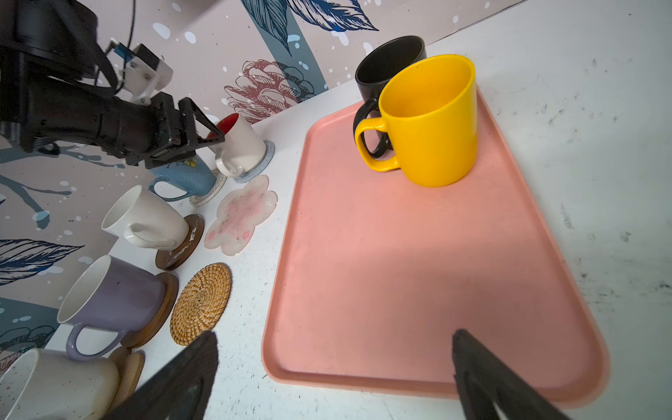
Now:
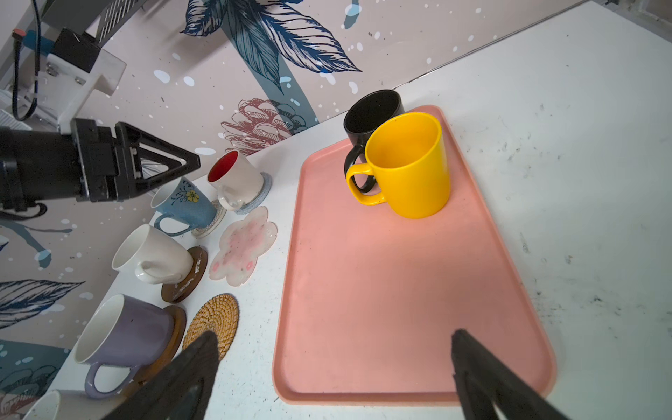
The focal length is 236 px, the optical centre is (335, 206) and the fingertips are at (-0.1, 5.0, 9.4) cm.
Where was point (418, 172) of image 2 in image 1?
[441, 123]
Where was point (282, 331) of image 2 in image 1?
[276, 304]
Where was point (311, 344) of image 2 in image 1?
[306, 320]
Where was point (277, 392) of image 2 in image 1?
[266, 368]
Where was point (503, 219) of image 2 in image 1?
[541, 189]
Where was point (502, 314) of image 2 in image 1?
[536, 298]
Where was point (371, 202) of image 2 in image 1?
[382, 168]
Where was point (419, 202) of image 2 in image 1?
[439, 166]
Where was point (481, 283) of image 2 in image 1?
[510, 261]
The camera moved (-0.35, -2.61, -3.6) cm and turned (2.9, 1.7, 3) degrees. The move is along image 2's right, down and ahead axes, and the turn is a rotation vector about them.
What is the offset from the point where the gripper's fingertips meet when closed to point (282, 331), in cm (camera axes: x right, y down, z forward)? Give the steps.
In image 1: (276, 304)
Lens distortion: small
With the camera's turn undone = (276, 304) rotated by (-2.9, -1.7, -3) degrees = (273, 322)
Shift in x = 273 - 282 = -9 px, too small to triangulate
Estimated depth ≈ 30.1 cm
Right of the camera ≈ -6.6 cm
Down from the camera ≈ 15.0 cm
Offset = (right, down, depth) - fingertips = (-6.6, 15.0, 30.1) - (-0.1, 5.0, 9.4) = (-6.5, 10.0, 20.7) cm
Between the fingers? no
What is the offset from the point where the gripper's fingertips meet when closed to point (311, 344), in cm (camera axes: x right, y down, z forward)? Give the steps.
In image 1: (306, 320)
Lens distortion: small
With the camera's turn undone = (306, 320) rotated by (-2.9, -1.7, -3) degrees = (305, 337)
Shift in y = 337 - 344 = -7 px, too small to triangulate
Estimated depth ≈ 27.9 cm
Right of the camera ≈ -2.8 cm
Down from the camera ≈ 15.4 cm
Offset = (right, down, depth) - fingertips = (-2.8, 15.4, 27.9) - (-0.1, 5.0, 9.4) = (-2.7, 10.4, 18.5) cm
Between the fingers? no
